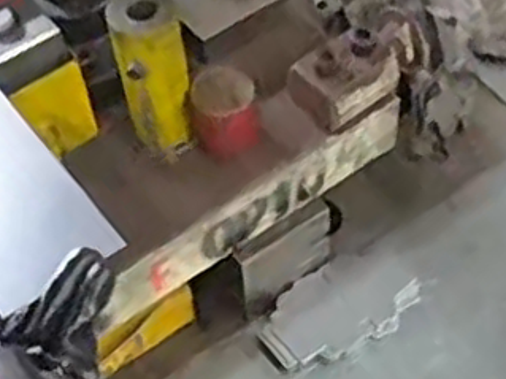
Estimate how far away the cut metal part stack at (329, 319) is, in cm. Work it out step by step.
Edges: (261, 349), (415, 274)
Actual span ≈ 12.5 cm
Span in the image = √((415 - 261)² + (349 - 274)²) = 171 px
Focal length ≈ 910 px
Depth = focal length × actual span / span in the image = 910 × 12.5 / 171 = 66.5 cm
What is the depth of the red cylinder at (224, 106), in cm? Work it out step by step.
Edges: (224, 65), (224, 158)
Actual span ≈ 5.9 cm
Span in the image = 158 - 65 = 93 px
Depth = focal length × actual span / span in the image = 910 × 5.9 / 93 = 57.7 cm
